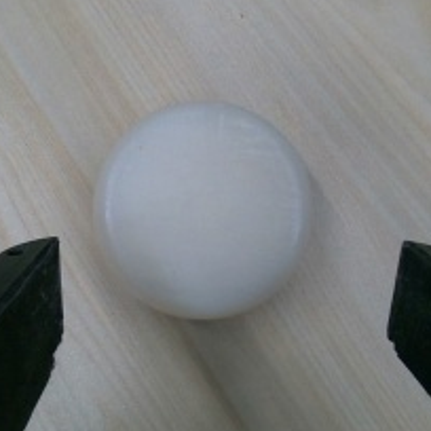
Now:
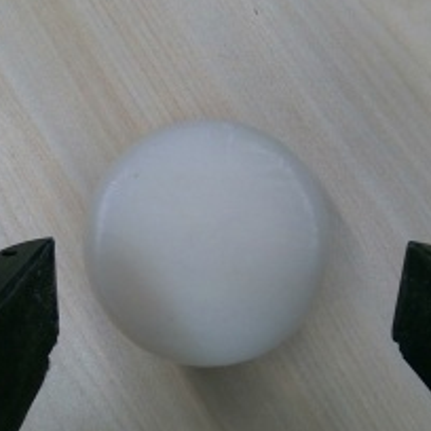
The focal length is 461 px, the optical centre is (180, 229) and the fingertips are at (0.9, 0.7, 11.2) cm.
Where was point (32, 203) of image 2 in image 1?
[44, 186]
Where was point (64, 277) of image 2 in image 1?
[73, 258]
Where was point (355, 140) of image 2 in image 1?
[334, 126]
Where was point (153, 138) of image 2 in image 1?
[154, 116]
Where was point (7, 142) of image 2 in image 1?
[21, 132]
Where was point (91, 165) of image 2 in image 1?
[97, 151]
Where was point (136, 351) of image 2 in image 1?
[138, 313]
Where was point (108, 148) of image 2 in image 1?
[112, 135]
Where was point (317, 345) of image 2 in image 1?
[305, 308]
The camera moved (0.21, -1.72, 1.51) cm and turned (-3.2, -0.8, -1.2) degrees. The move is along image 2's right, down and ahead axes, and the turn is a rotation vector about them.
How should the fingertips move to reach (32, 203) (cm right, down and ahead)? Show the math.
In image 1: (44, 186)
Lens distortion: small
With the camera's turn undone = (44, 186) rotated by (3.2, 0.8, 1.2) degrees = (51, 157)
Shift in y = 157 − 203 = -46 px
Pixels from centre = 157 − 229 = -72 px
Depth = (focal length × move down − pixels from centre × move ahead) / shift = (461 × (-1.72) − (-72) × 1.51) / (-46) = (-792.92 − (-108.72)) / (-46) = -684.2 / (-46) = 14.9 cm
Right of the camera = (x − centre x) × depth / focal length = (32 − 180) × 14.9 / 461 = -4.8 cm
Down from the camera = (y − centre y) × depth / focal length = (203 − 229) × 14.9 / 461 = -0.8 cm
From the fingertips = (right, down, depth) − fingertips = (-4.8, -0.8, 14.9) − (0.9, 0.7, 11.2) = (-5.7, -1.5, 3.7) cm
If I closed now, would that point be between the fingertips? no
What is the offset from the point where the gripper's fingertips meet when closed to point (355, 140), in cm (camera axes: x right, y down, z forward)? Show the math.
In image 1: (334, 126)
Lens distortion: small
With the camera's turn undone = (334, 126) rotated by (3.2, 0.8, 1.2) degrees = (346, 101)
Shift in y = 101 − 140 = -39 px
Pixels from centre = 101 − 229 = -128 px
Depth = (focal length × move down − pixels from centre × move ahead) / shift = (461 × (-1.72) − (-128) × 1.51) / (-39) = (-792.92 − (-193.28)) / (-39) = -599.64 / (-39) = 15.4 cm
Right of the camera = (x − centre x) × depth / focal length = (355 − 180) × 15.4 / 461 = 5.8 cm
Down from the camera = (y − centre y) × depth / focal length = (140 − 229) × 15.4 / 461 = -3.0 cm
From the fingertips = (right, down, depth) − fingertips = (5.8, -3.0, 15.4) − (0.9, 0.7, 11.2) = (4.9, -3.7, 4.2) cm
If I closed now, would that point be between the fingertips? no
